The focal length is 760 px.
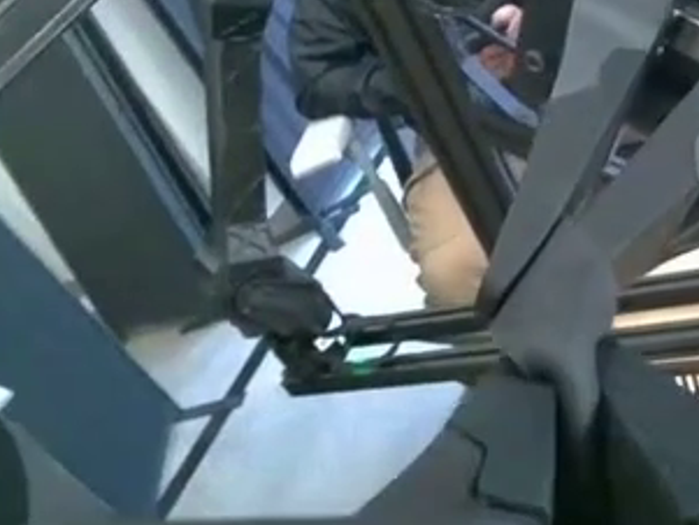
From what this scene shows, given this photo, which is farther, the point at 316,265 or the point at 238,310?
the point at 316,265

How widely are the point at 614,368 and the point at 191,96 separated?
2936 mm

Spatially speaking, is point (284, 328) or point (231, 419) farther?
point (231, 419)

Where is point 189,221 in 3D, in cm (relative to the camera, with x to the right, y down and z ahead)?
(-54.1, -14.6, 279.3)

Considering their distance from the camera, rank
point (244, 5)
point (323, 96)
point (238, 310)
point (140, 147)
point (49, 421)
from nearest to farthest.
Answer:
point (244, 5) → point (238, 310) → point (323, 96) → point (49, 421) → point (140, 147)

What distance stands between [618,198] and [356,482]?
5.896 feet

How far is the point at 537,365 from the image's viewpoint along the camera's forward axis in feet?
0.29

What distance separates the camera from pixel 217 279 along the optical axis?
2.135 feet

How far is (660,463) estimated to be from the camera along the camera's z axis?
64mm

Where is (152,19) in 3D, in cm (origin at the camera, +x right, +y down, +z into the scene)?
(-68.2, -86.4, 281.6)

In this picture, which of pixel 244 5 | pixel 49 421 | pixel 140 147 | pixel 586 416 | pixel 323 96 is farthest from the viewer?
pixel 140 147

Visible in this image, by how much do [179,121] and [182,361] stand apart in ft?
2.75

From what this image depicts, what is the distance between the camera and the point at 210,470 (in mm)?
2175

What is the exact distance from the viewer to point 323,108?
4.831ft

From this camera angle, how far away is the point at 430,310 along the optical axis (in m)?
0.69

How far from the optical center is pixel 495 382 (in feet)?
0.28

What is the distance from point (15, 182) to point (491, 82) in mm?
2685

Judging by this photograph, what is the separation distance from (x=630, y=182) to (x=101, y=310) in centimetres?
311.4

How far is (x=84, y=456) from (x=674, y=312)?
177.7 cm

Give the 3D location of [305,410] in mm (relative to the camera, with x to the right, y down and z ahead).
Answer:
(-110, 405, 2160)

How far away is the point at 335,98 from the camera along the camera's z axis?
57.09 inches

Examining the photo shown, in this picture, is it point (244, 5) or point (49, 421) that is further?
point (49, 421)

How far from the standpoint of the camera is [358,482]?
5.991 ft
